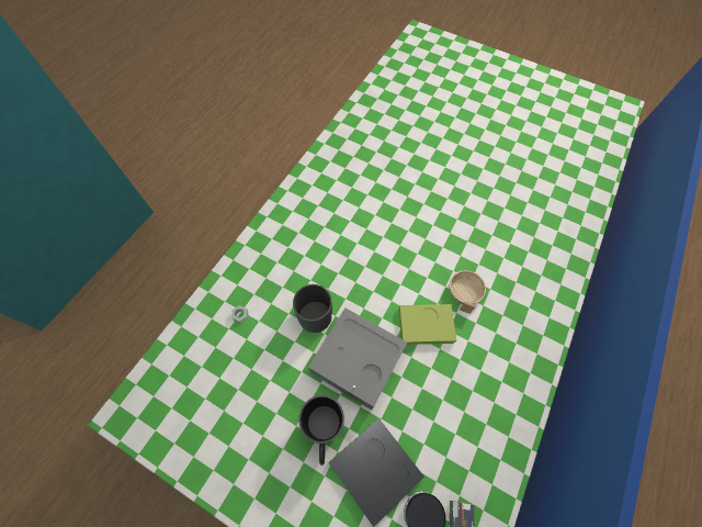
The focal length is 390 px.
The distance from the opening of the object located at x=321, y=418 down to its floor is 11.0 centimeters.
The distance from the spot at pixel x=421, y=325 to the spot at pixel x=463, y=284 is 18.2 centimeters.
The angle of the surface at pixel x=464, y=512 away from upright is 90 degrees.
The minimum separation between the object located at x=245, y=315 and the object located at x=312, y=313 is 13.0 centimeters.
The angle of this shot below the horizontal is 64 degrees.
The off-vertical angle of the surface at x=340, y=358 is 89 degrees.
